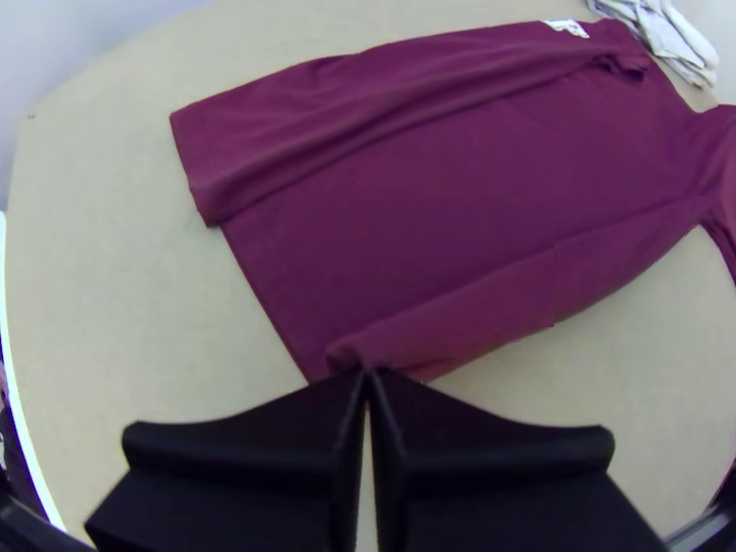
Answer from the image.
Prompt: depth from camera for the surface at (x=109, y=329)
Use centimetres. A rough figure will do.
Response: 19 centimetres.

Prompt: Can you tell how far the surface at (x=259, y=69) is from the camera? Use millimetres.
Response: 267 millimetres.

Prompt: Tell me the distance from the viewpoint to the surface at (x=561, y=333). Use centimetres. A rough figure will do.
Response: 21 centimetres.

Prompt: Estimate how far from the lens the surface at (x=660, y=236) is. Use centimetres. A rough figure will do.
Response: 24 centimetres.

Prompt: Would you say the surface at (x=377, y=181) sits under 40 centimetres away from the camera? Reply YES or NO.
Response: YES.

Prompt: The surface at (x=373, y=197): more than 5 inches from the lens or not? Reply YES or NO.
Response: YES.

